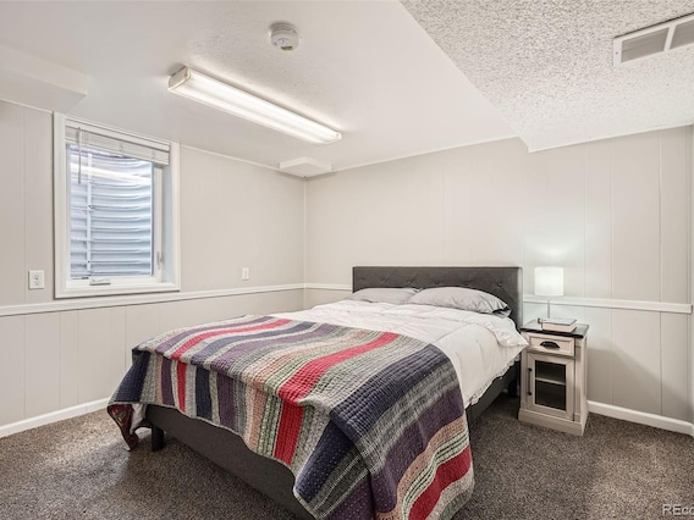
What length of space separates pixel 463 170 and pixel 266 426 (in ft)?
9.32

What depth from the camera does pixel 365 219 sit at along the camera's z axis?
4123 mm

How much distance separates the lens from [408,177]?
12.5 feet

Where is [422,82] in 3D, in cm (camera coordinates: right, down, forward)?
(46, -107, 221)

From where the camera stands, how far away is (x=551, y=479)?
1.94m

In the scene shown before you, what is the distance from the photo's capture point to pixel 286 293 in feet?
14.6

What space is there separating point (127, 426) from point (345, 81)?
244 centimetres

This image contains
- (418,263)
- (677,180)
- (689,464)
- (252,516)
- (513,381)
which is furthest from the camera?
(418,263)

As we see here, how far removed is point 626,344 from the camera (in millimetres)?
2692

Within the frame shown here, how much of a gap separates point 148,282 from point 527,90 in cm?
329

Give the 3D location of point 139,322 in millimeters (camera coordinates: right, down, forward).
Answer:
(-1772, 539, 3159)

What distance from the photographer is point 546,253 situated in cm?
300

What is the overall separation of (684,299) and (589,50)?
1952 millimetres

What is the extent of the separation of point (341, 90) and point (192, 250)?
2106mm

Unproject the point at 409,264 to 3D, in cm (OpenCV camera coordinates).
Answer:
(65, 4, 378)

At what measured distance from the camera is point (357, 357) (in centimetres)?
169

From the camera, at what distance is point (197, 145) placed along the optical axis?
3.46 meters

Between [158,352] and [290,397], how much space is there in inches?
41.6

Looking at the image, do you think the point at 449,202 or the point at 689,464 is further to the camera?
the point at 449,202

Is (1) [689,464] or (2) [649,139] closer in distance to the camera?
(1) [689,464]

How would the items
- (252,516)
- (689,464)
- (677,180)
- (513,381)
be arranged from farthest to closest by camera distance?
(513,381), (677,180), (689,464), (252,516)

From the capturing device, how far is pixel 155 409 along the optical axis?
7.18 feet

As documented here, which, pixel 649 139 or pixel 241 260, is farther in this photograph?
pixel 241 260
